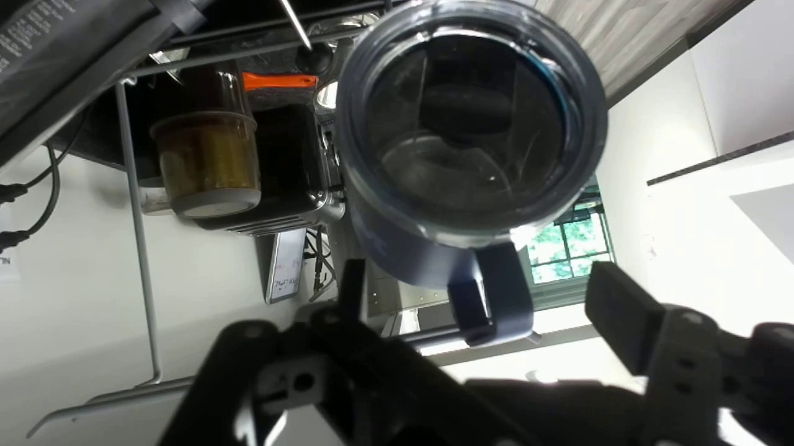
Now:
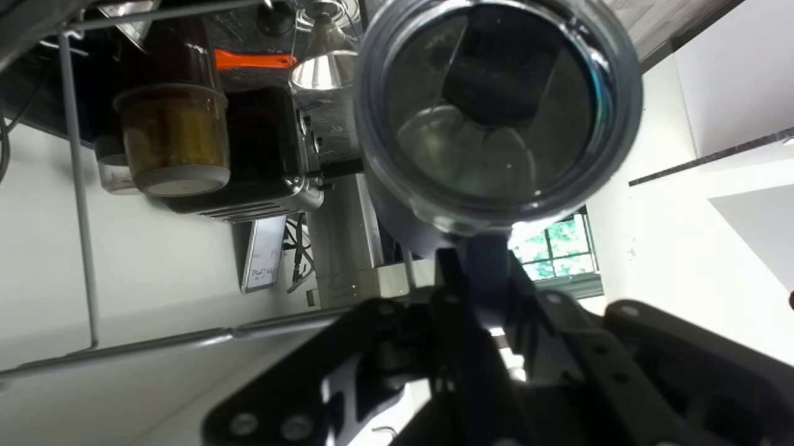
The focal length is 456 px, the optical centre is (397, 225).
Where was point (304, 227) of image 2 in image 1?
[323, 235]
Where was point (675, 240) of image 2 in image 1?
[697, 238]
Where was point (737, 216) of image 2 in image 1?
[759, 212]
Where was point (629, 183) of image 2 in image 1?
[647, 182]
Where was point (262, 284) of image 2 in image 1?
[284, 294]
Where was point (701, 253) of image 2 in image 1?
[724, 252]
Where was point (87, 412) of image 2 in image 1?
[128, 425]
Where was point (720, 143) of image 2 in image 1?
[741, 139]
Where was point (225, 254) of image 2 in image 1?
[249, 266]
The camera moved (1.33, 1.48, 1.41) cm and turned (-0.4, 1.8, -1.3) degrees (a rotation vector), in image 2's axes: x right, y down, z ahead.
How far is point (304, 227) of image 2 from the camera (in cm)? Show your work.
Match in image 1: (323, 235)
Lens distortion: small
With the camera's turn undone = (323, 235) rotated by (0.4, -1.8, 1.3) degrees = (308, 230)
Parallax in x = 308 - 304 = 4 px, too small to triangulate
Depth by eye ≈ 157.6 cm
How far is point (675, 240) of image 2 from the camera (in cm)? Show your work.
Match in image 1: (697, 238)
Lens distortion: small
With the camera's turn undone = (697, 238) rotated by (0.4, -1.8, 1.3) degrees = (676, 241)
Parallax in x = 676 - 675 = 1 px, too small to triangulate
Depth by eye ≈ 384.9 cm
